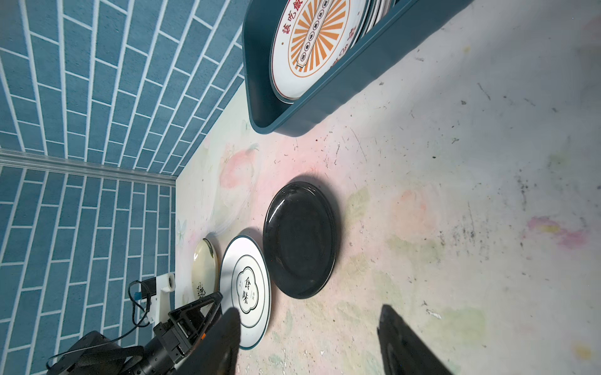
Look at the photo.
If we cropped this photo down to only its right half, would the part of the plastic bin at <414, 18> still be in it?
yes
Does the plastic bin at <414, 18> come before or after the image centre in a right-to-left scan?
before
